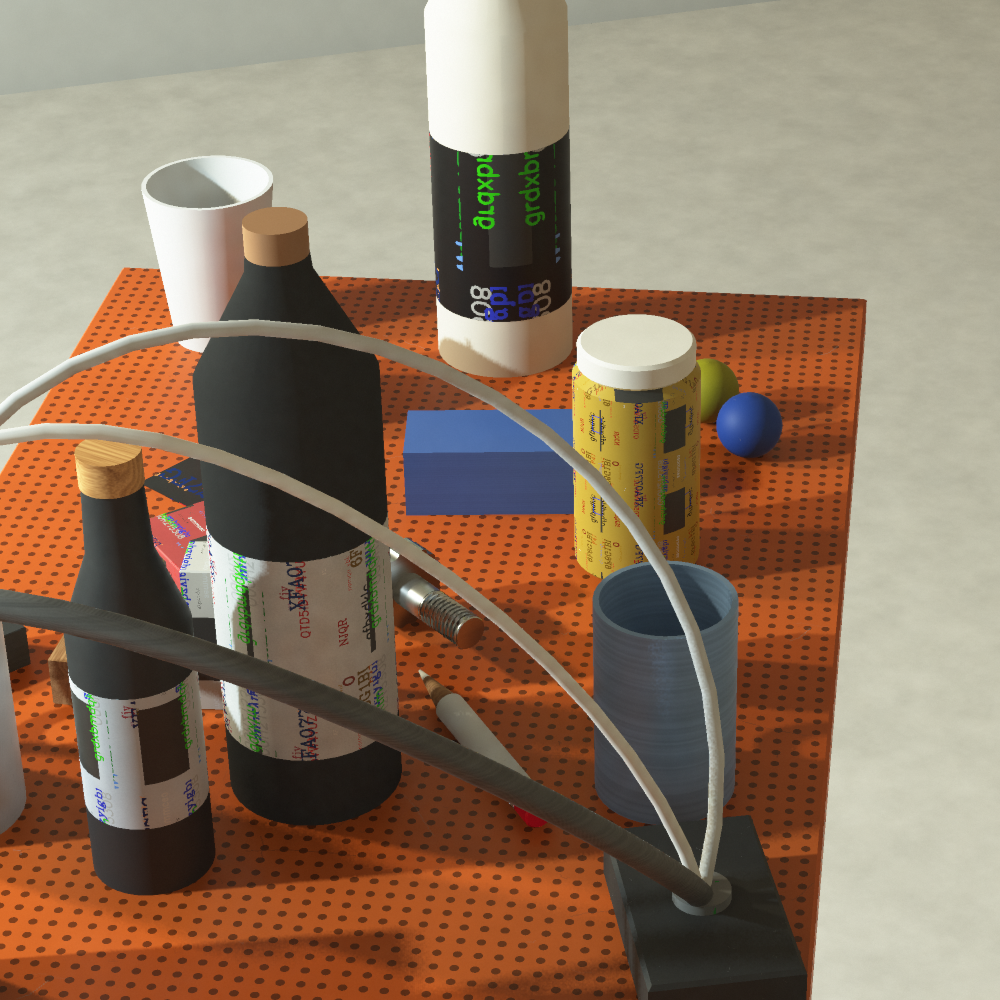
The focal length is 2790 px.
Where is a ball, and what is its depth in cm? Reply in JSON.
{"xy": [749, 425], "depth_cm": 166.8}
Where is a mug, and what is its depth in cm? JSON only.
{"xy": [662, 687], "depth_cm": 134.1}
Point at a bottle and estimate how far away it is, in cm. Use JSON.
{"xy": [294, 549], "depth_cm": 130.8}
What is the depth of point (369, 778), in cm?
139.1
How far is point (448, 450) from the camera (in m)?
1.62
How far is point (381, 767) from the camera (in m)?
1.40
